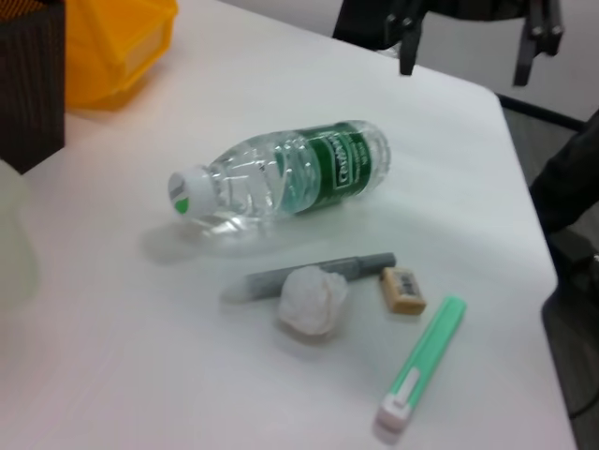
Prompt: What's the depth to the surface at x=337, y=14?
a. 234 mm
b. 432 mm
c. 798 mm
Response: c

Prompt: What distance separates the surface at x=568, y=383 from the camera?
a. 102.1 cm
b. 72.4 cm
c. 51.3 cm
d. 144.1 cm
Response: d

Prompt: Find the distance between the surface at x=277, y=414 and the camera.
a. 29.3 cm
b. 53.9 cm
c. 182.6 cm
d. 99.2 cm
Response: a

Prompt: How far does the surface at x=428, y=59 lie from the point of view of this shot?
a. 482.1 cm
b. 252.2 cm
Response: b

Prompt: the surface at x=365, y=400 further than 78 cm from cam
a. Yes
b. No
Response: b

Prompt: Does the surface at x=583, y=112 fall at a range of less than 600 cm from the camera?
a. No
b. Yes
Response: b

